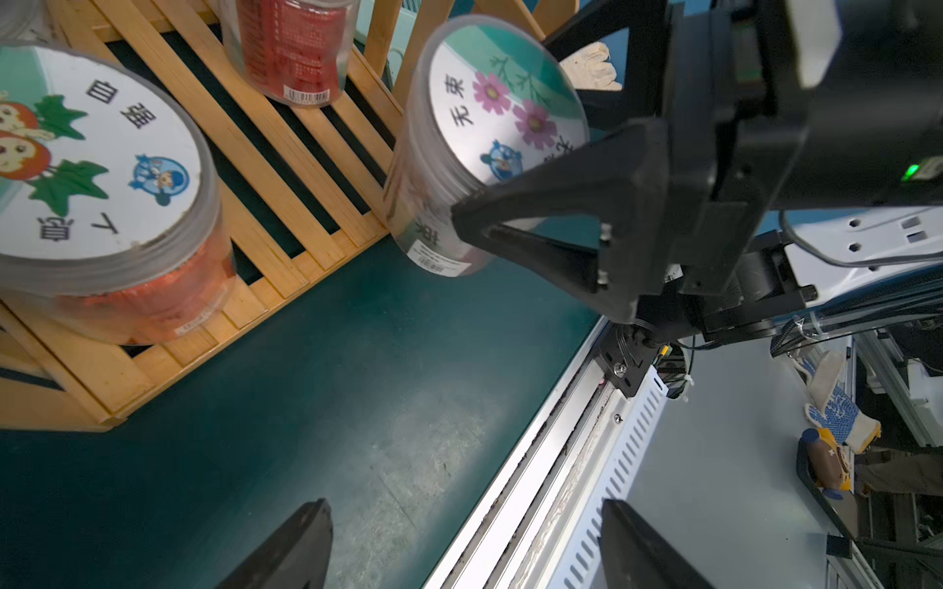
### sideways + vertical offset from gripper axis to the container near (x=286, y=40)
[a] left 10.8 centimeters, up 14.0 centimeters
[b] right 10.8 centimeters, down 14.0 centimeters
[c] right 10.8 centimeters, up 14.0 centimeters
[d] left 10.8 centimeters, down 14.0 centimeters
[a] left 10.8 centimeters, up 14.0 centimeters

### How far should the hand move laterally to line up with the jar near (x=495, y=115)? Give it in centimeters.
right 1.3 centimeters

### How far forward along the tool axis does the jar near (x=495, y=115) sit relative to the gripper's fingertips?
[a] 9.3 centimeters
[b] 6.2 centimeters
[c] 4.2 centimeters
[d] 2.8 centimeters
[a] 9.3 centimeters

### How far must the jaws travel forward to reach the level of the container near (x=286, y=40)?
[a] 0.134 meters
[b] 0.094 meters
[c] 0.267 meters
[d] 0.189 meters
[d] 0.189 meters

